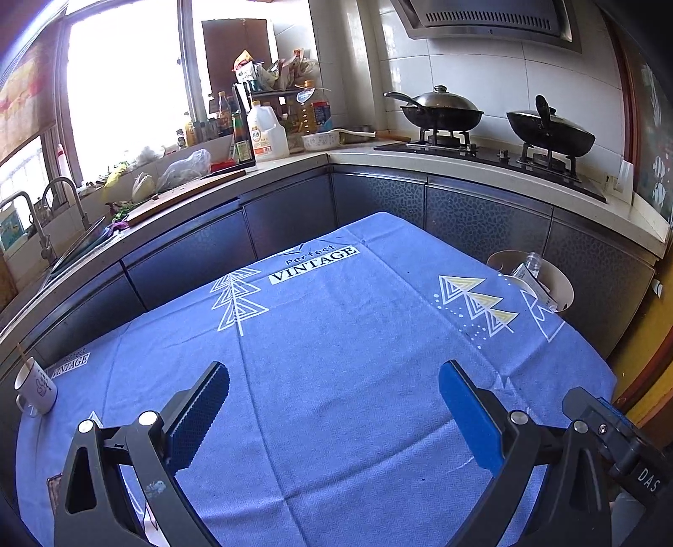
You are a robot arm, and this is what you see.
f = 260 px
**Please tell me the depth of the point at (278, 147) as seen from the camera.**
About 886 mm

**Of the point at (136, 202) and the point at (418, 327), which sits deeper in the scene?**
The point at (136, 202)

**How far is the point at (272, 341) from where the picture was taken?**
About 334 mm

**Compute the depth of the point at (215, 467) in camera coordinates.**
About 200 mm

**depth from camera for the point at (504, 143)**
About 777 mm

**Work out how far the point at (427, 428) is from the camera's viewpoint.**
About 216 mm

